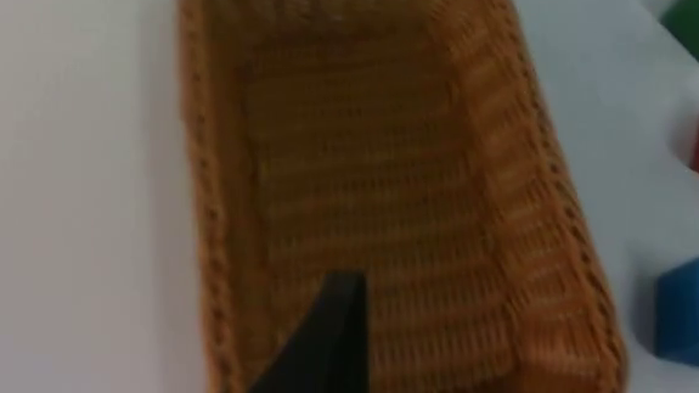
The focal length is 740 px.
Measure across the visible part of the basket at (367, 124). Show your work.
Physical span ≈ 19.6 cm
Edges: (193, 179), (563, 162)
Apparent span = √((563 − 193)² + (179 − 162)²) = 370 px
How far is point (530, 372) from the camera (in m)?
0.40
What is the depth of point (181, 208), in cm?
42.0
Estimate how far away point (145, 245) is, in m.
0.41
